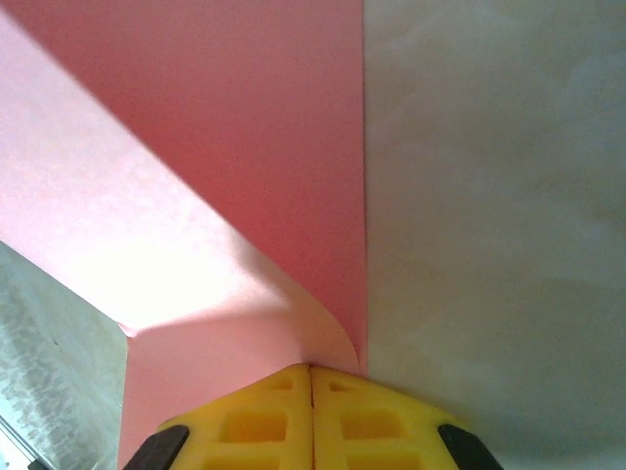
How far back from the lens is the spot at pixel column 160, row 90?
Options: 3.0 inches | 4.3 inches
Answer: 3.0 inches
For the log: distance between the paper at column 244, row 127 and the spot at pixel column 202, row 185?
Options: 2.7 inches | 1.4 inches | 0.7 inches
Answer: 0.7 inches
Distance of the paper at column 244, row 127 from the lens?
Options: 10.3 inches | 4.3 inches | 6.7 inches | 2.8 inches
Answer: 2.8 inches
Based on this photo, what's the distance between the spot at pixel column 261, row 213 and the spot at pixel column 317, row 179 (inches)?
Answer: 0.6 inches
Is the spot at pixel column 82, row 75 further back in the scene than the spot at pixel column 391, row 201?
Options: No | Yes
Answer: Yes
